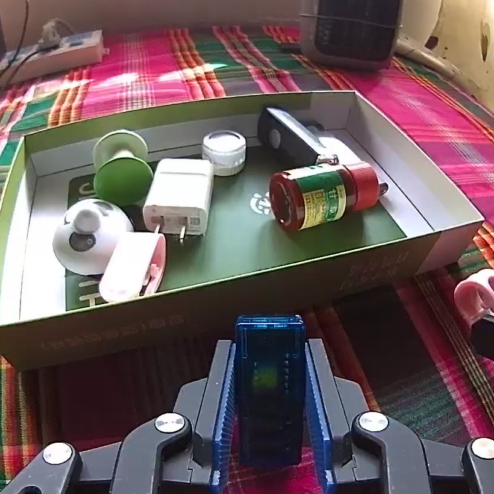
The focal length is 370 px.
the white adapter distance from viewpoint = 7 inches
